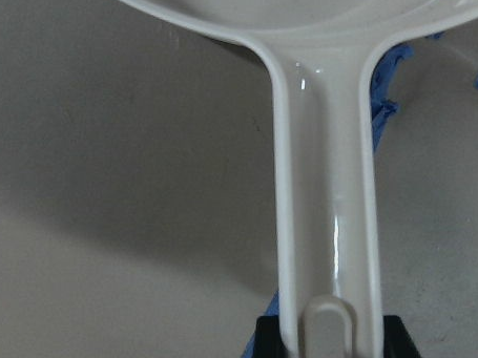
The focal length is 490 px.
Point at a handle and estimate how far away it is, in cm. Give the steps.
Location: (326, 209)
Endpoints: (279, 239), (376, 235)
Size in the image = sqrt((376 - 279)^2 + (239 - 235)^2) = 97 px
Real size: about 2.9 cm
Depth = focal length * real size / size in the image = 490 * 2.9 / 97 = 14.6 cm
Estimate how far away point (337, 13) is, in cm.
20.8
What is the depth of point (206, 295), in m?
0.227
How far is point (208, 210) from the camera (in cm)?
22.3
